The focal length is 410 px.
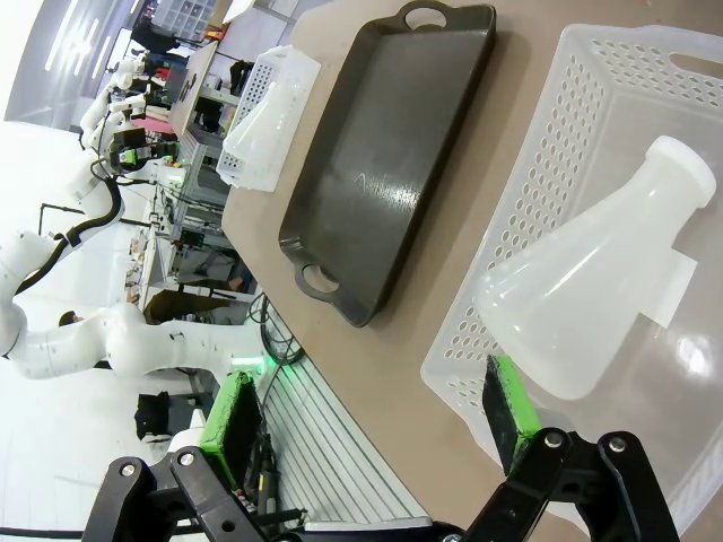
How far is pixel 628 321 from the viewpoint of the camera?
23.0 cm

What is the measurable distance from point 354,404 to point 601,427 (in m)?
0.302

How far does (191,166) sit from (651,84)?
233.7 centimetres

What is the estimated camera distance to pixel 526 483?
0.261 ft

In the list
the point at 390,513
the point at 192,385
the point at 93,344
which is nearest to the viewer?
the point at 390,513

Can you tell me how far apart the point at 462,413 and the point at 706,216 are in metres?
0.226

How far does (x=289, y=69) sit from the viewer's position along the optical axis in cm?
66.4

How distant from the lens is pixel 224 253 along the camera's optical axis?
9.945ft

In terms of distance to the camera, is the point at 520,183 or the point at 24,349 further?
the point at 24,349

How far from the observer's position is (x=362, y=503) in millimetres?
676

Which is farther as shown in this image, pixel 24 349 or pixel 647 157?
pixel 24 349

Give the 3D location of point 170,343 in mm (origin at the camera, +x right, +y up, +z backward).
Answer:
(-426, -139, -834)

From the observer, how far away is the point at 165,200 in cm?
238.4

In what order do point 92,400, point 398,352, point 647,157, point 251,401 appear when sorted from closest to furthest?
1. point 251,401
2. point 647,157
3. point 398,352
4. point 92,400

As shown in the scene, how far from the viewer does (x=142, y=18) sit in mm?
4784

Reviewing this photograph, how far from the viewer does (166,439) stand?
282.1 cm

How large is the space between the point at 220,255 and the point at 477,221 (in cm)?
300.3

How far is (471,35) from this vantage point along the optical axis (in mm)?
404

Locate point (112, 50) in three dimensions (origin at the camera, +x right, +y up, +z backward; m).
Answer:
(-3.743, 3.462, -4.614)

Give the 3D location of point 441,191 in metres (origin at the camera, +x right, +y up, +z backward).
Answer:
(0.083, 0.095, -0.420)

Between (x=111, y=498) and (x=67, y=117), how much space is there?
6.432 meters

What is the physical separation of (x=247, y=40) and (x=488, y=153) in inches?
206.35

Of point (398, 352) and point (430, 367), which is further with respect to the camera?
point (398, 352)
